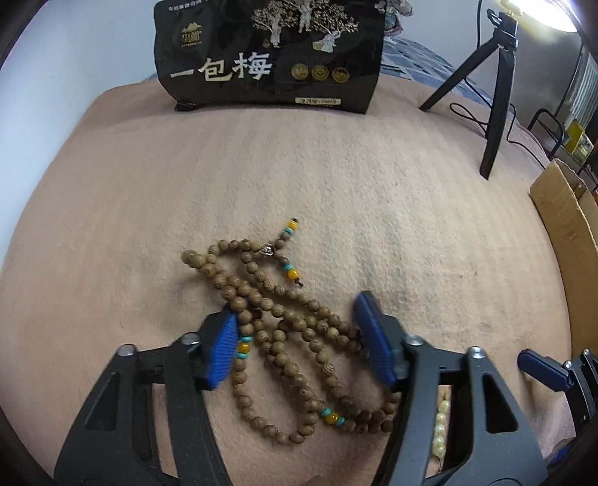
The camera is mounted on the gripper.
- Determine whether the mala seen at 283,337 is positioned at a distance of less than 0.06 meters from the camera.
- No
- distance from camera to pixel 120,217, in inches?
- 5 inches
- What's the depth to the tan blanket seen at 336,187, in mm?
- 156 millimeters
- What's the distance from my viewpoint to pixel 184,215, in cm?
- 14 centimeters
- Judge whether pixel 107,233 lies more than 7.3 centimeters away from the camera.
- Yes
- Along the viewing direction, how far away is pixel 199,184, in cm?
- 15 centimeters
